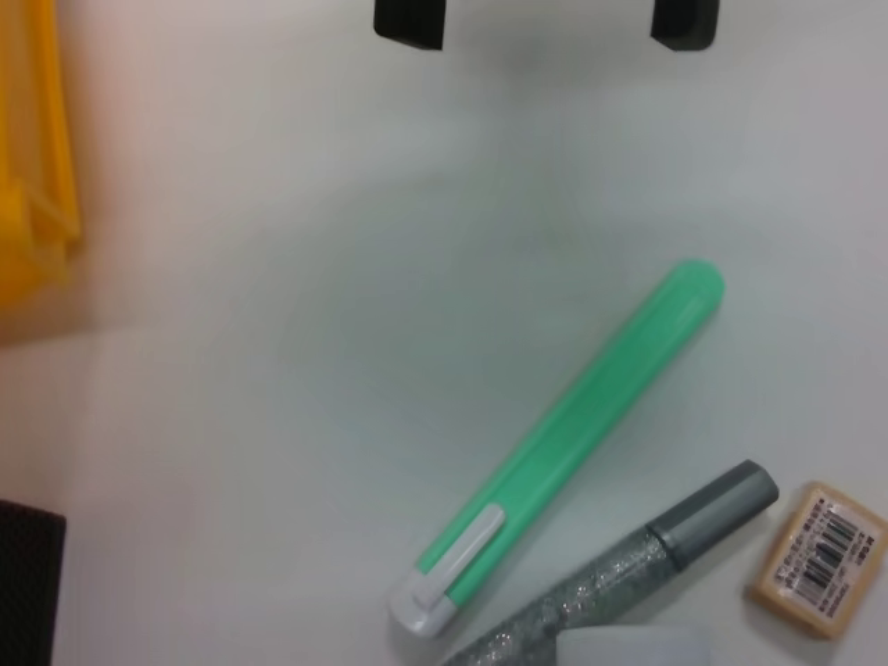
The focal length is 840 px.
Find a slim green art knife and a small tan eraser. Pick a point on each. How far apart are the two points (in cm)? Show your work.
Slim green art knife: pixel (569, 453), depth ~ 22.5 cm
Small tan eraser: pixel (819, 558), depth ~ 20.1 cm
Offset across the image ~ 5.8 cm
Depth offset = 22.5 - 20.1 = 2.4 cm
Total distance = sqrt(offset across the image**2 + depth offset**2) = sqrt(5.8**2 + 2.4**2) = 6.3 cm
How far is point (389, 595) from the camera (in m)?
0.226
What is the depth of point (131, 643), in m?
0.226
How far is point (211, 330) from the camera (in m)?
0.254
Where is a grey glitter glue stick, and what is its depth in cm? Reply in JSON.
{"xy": [623, 590], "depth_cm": 20.8}
